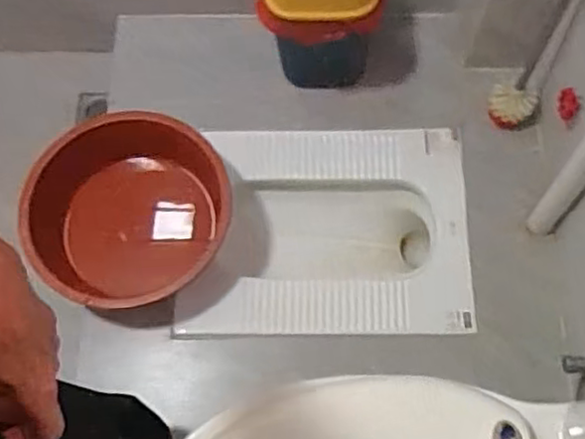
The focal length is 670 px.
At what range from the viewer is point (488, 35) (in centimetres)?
142.1

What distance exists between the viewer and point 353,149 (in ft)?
4.610

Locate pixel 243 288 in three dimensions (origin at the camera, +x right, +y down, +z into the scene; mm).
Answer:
(-91, 135, 1295)

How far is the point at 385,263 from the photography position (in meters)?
1.462

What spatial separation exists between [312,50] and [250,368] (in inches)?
26.56

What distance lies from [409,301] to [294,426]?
0.543m

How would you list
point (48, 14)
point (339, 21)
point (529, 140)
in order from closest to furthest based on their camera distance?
1. point (339, 21)
2. point (529, 140)
3. point (48, 14)

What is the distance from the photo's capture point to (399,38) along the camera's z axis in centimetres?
148.0

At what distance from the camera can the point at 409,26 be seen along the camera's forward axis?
4.786ft

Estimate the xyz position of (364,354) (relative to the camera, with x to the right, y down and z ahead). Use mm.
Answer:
(140, 259, 1260)

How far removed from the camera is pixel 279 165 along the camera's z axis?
4.661 feet

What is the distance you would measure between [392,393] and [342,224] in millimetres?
702

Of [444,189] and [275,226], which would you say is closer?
[444,189]

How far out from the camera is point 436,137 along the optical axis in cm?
138.4

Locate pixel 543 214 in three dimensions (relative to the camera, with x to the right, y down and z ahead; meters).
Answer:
(0.487, -0.010, 1.258)

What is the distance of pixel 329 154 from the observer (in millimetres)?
1403

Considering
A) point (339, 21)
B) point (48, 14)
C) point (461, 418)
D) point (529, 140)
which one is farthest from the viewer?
point (48, 14)

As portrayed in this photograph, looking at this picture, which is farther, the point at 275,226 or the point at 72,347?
the point at 275,226

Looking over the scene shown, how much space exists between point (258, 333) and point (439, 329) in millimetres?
347

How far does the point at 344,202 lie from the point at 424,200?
0.573 ft

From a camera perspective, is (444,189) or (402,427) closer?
(402,427)

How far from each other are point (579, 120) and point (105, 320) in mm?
957

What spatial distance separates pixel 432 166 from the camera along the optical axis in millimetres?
1368
